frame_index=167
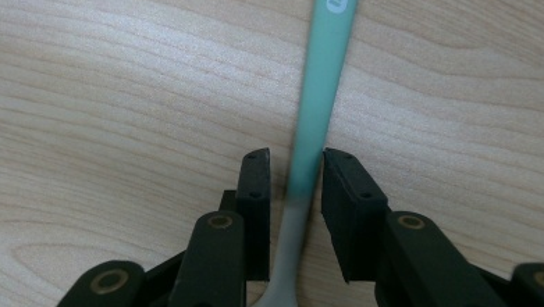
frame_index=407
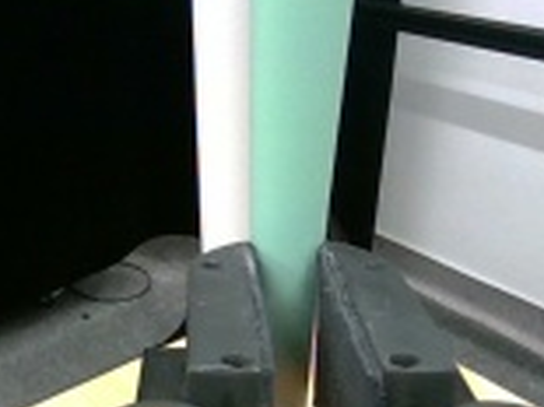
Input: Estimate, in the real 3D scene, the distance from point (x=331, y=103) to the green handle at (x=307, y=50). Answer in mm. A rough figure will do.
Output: 8mm
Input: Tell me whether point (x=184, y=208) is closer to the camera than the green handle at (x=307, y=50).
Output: no
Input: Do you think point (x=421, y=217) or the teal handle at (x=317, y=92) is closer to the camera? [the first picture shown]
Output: point (x=421, y=217)
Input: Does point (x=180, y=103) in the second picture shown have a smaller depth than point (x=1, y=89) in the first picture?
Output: no
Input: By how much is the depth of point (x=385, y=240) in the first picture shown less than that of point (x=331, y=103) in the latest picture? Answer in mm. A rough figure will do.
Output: 25mm
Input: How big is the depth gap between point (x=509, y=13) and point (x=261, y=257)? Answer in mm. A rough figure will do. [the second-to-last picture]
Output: 34mm
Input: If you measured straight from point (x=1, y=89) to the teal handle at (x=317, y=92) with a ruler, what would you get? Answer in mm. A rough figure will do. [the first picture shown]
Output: 117mm
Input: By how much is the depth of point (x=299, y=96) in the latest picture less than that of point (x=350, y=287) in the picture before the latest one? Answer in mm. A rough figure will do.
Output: 29mm
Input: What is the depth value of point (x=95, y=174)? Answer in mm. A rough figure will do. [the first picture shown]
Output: 115mm
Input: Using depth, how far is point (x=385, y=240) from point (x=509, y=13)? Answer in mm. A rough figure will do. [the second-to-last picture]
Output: 102mm
